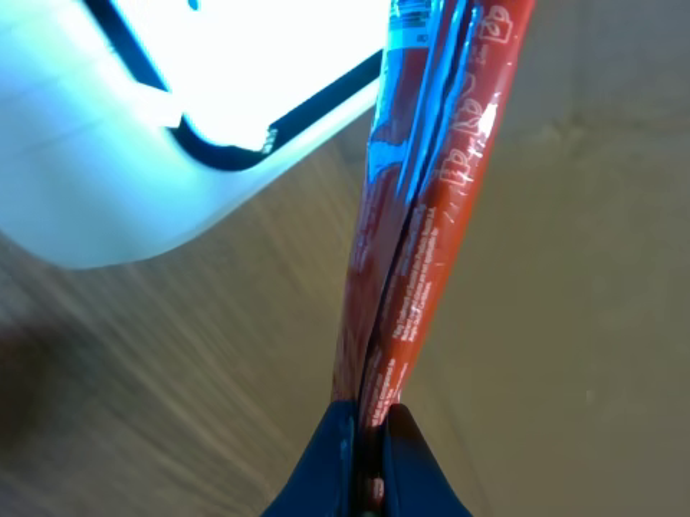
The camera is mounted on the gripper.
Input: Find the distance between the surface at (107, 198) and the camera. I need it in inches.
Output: 4.2
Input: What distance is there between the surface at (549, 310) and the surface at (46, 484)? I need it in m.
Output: 0.249
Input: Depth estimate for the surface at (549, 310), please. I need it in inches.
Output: 10.6
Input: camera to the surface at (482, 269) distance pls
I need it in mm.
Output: 274
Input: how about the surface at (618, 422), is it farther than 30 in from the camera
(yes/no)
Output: No.
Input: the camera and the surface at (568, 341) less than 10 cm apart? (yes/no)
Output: No.
